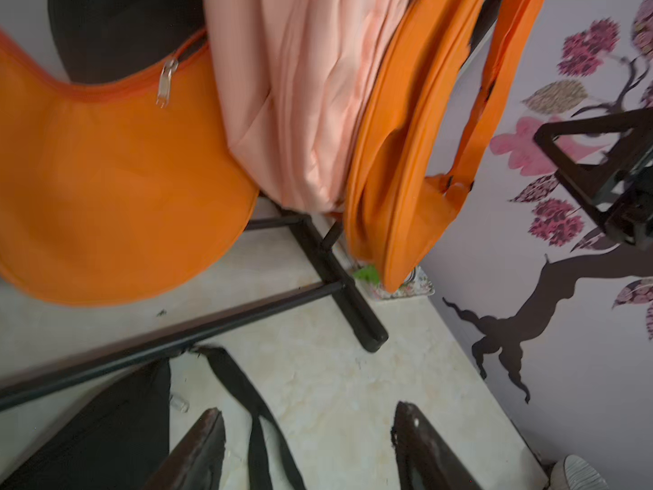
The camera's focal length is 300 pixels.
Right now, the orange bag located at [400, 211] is 6 in from the gripper tips.
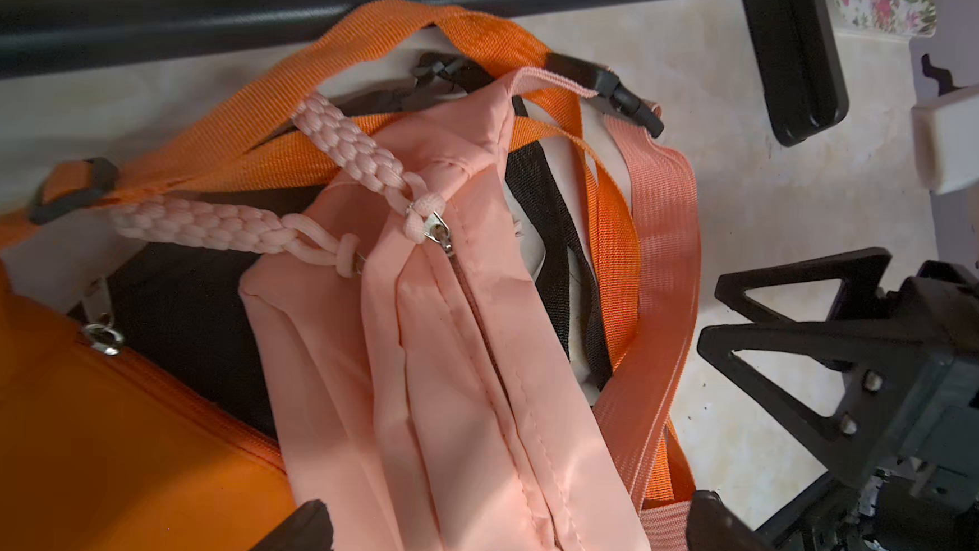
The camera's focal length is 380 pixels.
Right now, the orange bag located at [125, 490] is 5 in from the gripper tips.
